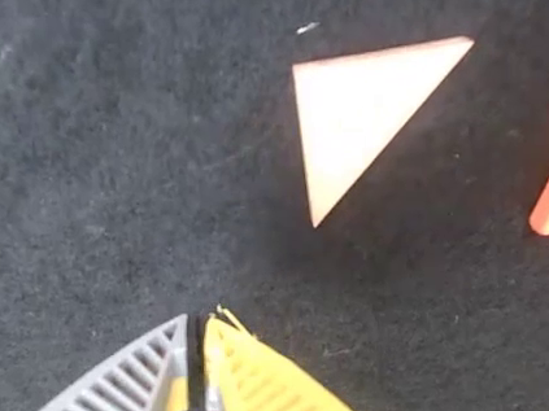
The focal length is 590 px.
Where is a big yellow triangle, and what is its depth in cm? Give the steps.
Location: (357, 99)
Opposite edges: (310, 62), (395, 135)
Size in the image = √((395 - 310)² + (135 - 62)²) = 112 px
True size ≈ 2.3 cm
Depth = focal length · true size / size in the image = 590 · 2.3 / 112 = 12.1 cm
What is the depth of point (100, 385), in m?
0.106
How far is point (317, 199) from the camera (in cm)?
13.4
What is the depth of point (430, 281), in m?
0.146
